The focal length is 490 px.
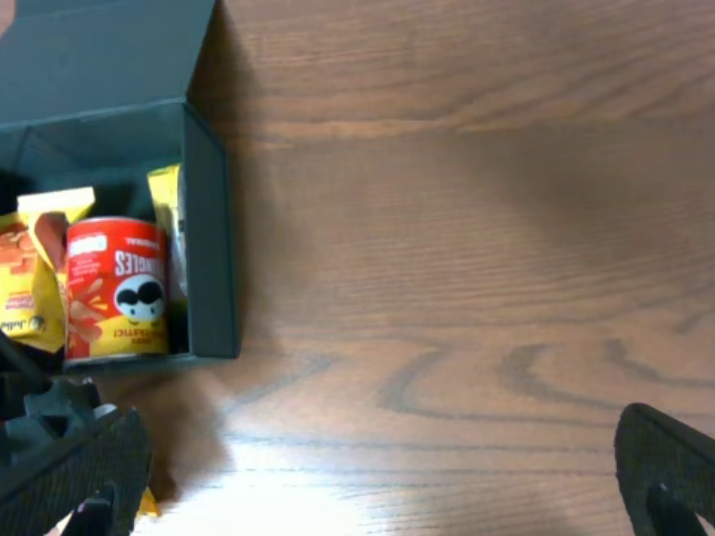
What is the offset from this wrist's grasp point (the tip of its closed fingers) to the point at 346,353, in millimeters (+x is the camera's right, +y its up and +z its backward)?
(-11, -32, -280)

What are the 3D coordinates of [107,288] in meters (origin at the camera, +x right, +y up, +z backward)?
(-0.169, -0.014, -0.332)

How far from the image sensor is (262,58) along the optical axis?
1.427 feet

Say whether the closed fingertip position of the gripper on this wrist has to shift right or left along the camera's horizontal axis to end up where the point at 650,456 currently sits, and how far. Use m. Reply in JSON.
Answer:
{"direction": "right", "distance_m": 0.047}

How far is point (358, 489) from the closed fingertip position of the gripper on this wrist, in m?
0.289

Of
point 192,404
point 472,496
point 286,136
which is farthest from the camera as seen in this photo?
point 286,136

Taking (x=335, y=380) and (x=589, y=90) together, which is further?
(x=589, y=90)

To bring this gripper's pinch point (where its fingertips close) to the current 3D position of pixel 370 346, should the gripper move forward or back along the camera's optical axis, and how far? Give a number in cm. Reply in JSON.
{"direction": "forward", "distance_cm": 28.0}

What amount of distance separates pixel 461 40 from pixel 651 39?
6.40 inches

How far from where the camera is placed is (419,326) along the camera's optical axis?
374 mm

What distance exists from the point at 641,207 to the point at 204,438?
386 millimetres

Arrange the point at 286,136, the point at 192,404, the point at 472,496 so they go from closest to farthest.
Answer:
the point at 472,496 → the point at 192,404 → the point at 286,136

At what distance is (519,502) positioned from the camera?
342 millimetres

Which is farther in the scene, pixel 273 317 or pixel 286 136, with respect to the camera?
pixel 286 136

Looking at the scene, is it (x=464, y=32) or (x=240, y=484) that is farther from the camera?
(x=464, y=32)

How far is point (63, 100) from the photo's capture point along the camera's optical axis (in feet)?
1.170

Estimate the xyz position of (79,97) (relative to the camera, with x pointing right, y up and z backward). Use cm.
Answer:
(-20.2, 12.4, -35.6)

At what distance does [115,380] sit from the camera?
0.389 m

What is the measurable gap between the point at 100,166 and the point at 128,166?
0.023 metres

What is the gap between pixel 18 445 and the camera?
25.5 cm

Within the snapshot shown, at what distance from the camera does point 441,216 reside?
38.9 cm

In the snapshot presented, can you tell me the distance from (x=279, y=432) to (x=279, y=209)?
0.177 m

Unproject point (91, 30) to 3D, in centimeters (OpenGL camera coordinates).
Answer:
(-23.6, 21.1, -43.3)

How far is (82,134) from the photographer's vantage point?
0.366 m

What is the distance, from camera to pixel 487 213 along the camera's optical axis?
386 mm

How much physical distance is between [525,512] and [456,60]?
365 mm

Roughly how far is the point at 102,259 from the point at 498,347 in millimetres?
291
